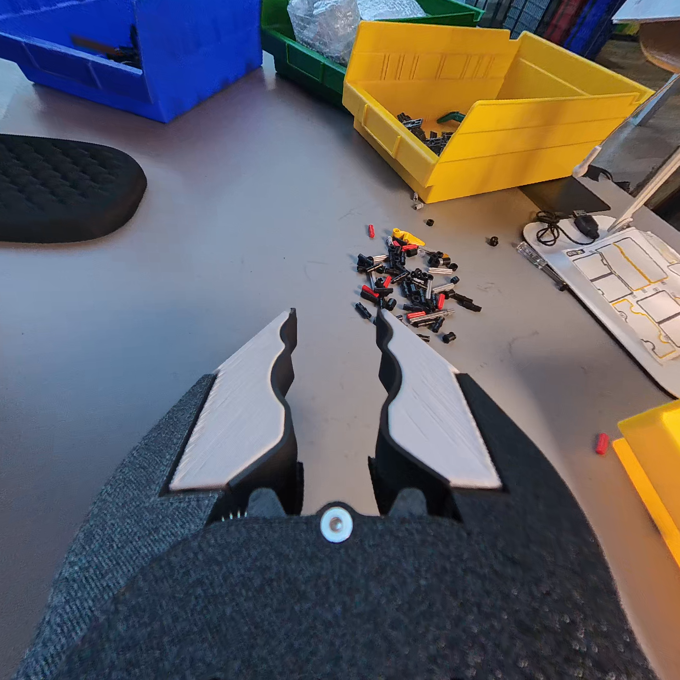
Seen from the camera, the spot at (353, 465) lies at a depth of 17 centimetres.
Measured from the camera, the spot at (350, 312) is 23 centimetres away.
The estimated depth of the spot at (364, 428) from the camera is 19 centimetres.
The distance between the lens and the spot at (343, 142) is 38 centimetres.
